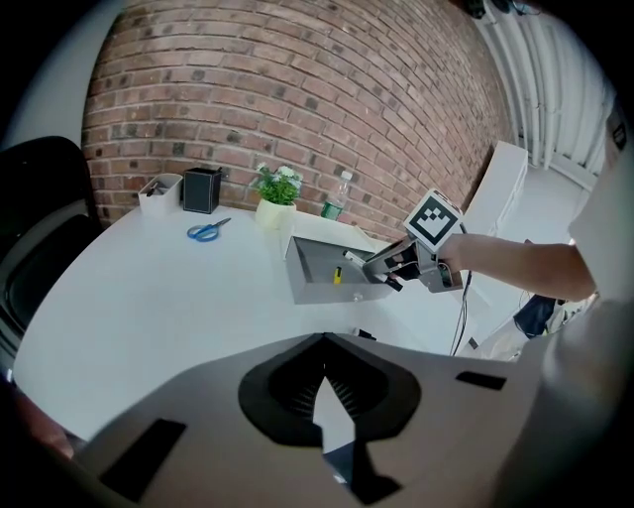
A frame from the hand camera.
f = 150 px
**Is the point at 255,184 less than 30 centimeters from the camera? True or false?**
False

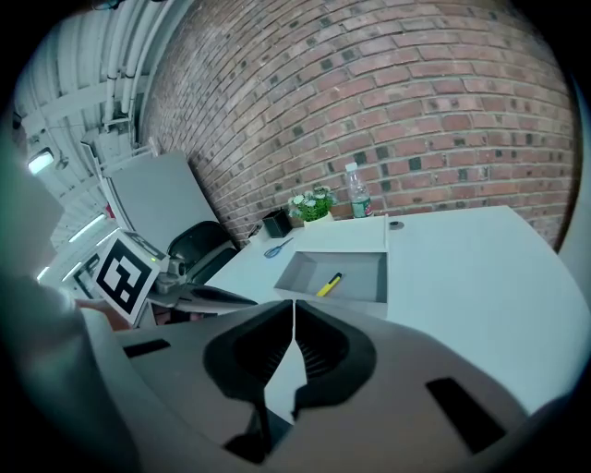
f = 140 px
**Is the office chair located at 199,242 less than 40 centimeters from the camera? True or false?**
False

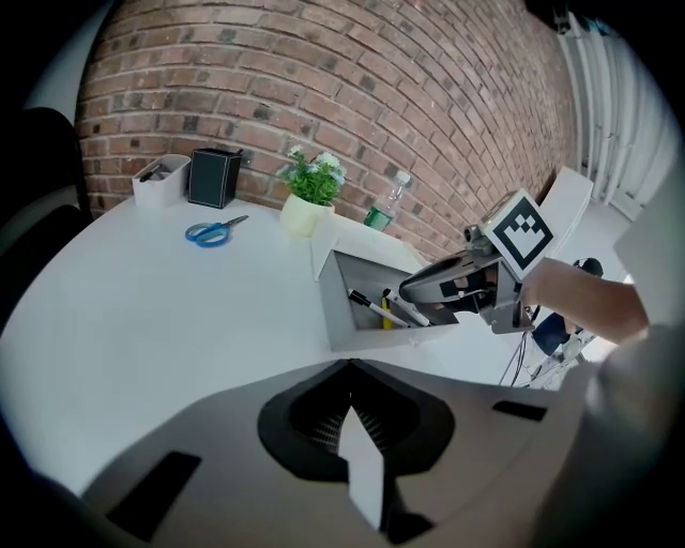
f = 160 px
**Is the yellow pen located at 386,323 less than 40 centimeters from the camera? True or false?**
True

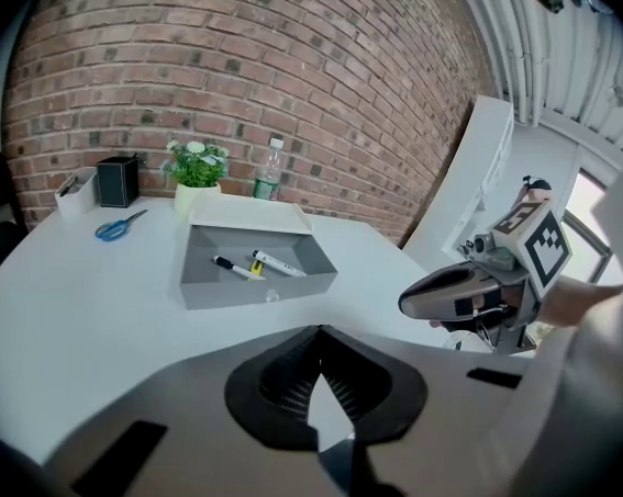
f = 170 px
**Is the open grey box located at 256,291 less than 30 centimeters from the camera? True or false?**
True

